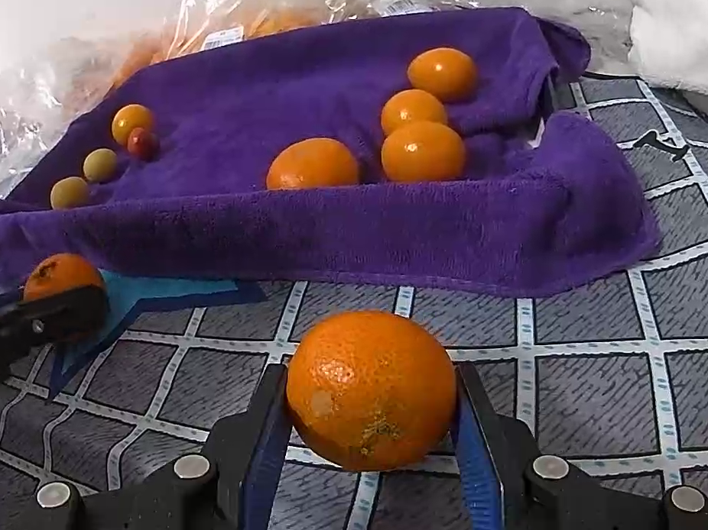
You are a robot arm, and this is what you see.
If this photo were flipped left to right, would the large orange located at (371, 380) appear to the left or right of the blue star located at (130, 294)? Left
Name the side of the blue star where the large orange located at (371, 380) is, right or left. Right
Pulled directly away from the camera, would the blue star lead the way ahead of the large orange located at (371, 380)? Yes
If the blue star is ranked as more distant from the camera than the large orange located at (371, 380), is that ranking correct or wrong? Correct
